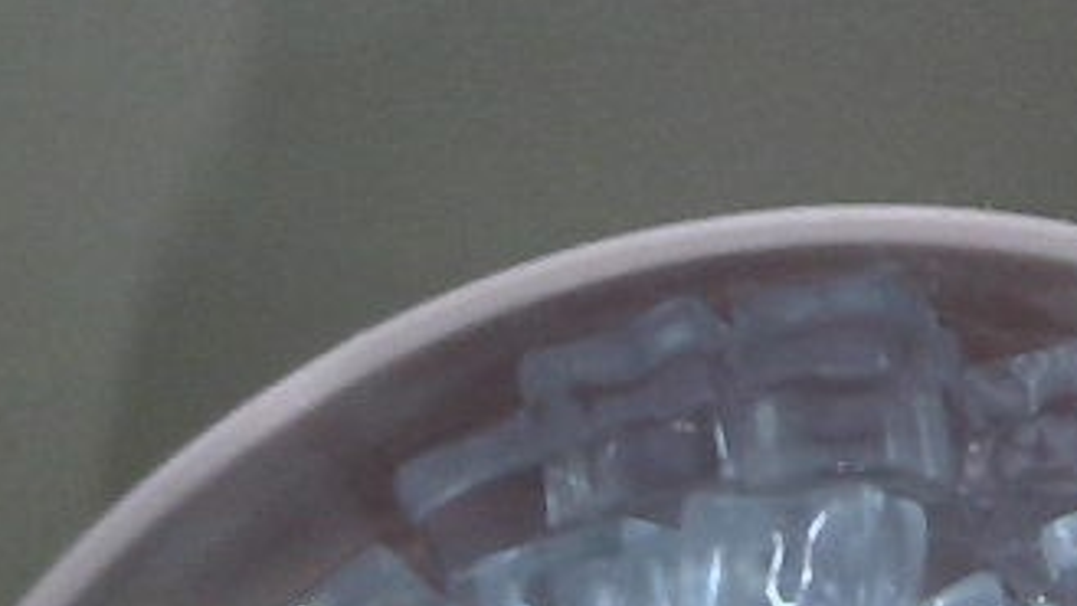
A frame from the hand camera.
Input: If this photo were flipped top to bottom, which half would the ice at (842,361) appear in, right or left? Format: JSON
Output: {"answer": "right"}
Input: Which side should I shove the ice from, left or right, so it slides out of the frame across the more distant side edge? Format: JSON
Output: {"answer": "right"}
